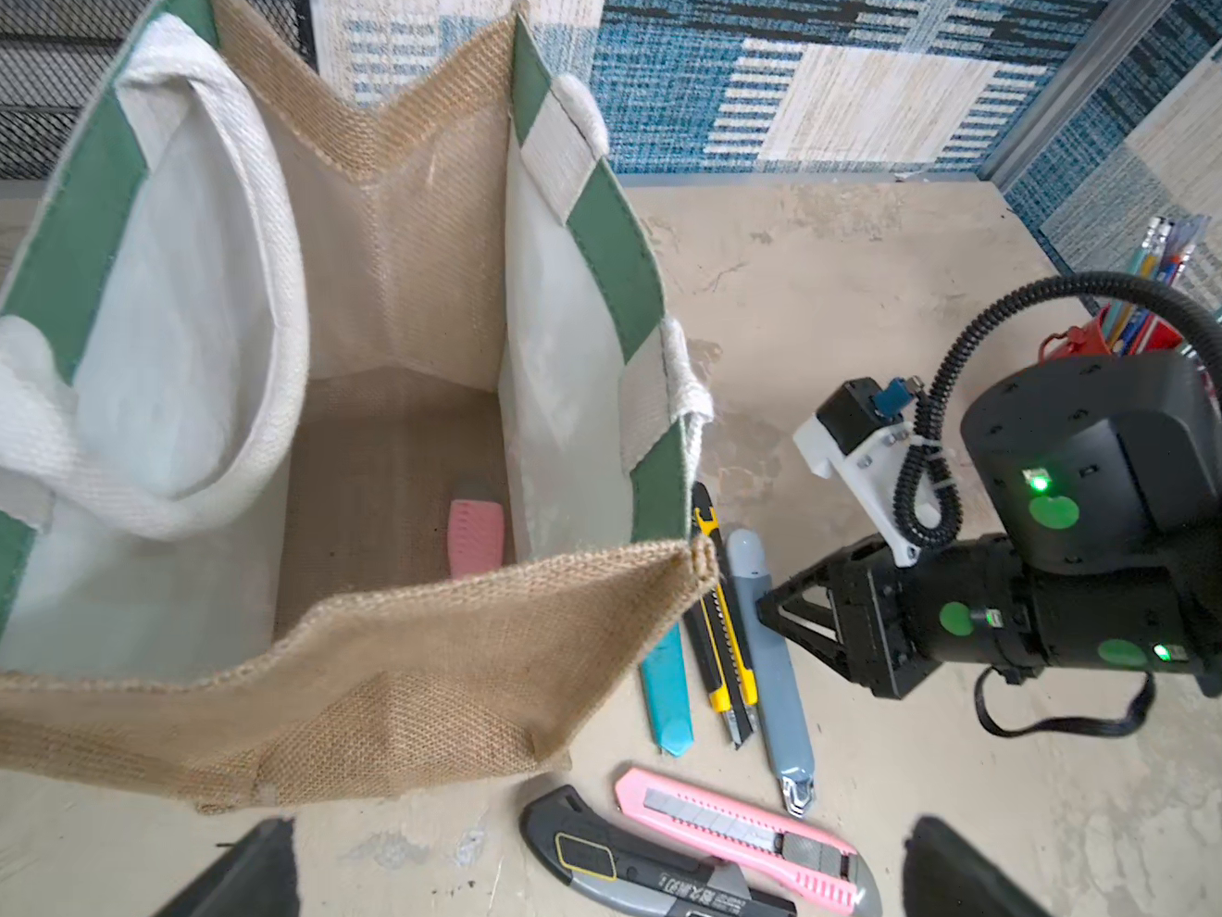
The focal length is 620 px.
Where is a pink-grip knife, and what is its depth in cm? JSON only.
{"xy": [741, 835], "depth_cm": 35.3}
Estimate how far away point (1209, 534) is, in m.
0.210
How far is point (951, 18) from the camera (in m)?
0.583
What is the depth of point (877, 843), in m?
0.373
